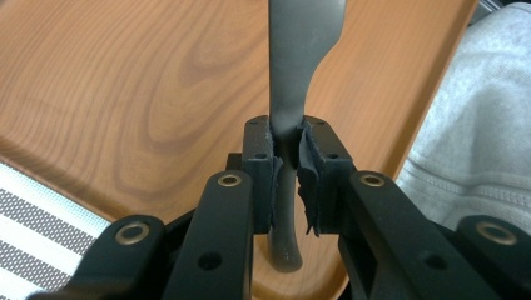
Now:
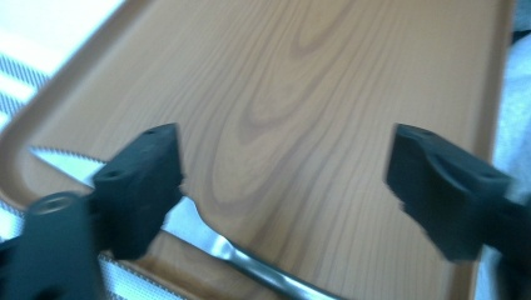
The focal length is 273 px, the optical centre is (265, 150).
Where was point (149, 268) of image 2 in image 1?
[78, 194]
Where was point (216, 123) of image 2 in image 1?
[157, 61]
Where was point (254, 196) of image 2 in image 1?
[188, 139]
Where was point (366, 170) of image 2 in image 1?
hidden
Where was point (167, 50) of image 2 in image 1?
out of view
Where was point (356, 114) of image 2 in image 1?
hidden
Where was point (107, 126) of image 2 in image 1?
[39, 51]
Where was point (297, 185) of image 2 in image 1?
[231, 133]
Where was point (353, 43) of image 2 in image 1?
out of view
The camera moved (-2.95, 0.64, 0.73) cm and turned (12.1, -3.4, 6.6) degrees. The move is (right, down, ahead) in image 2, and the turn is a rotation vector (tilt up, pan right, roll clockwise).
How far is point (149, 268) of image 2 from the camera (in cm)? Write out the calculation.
Same point in image 1: (78, 194)
Lens distortion: small
Without the rotation = (78, 194) rotated by (-12.1, 3.4, -6.6) degrees = (99, 275)
Disparity in x = 99 - 149 = -50 px
Pixels from centre = 99 - 265 = -166 px
Depth = (focal length · move right - pixels from centre · move ahead) / disparity = (273 · (-2.95) - (-166) · 0.73) / (-50) = (-805.35 - (-121.18)) / (-50) = -684.17 / (-50) = 13.7 cm
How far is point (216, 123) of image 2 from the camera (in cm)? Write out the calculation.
Same point in image 1: (157, 61)
Lens distortion: small
Without the rotation = (157, 61) rotated by (-12.1, 3.4, -6.6) degrees = (173, 134)
Disparity in x = 173 - 216 = -43 px
Pixels from centre = 173 - 265 = -92 px
Depth = (focal length · move right - pixels from centre · move ahead) / disparity = (273 · (-2.95) - (-92) · 0.73) / (-43) = (-805.35 - (-67.16)) / (-43) = -738.19 / (-43) = 17.2 cm
